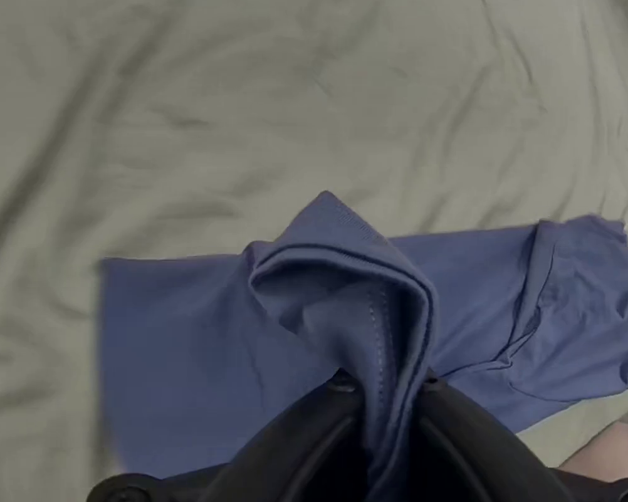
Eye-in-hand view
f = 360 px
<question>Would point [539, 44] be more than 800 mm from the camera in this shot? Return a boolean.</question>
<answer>False</answer>
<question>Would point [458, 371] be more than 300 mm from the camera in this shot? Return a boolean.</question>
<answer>False</answer>
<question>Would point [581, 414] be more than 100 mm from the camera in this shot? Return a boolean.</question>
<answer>True</answer>
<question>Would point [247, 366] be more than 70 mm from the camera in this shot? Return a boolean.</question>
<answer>True</answer>
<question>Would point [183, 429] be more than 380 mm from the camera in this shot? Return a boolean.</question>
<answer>False</answer>
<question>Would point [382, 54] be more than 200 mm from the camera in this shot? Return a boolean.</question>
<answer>True</answer>
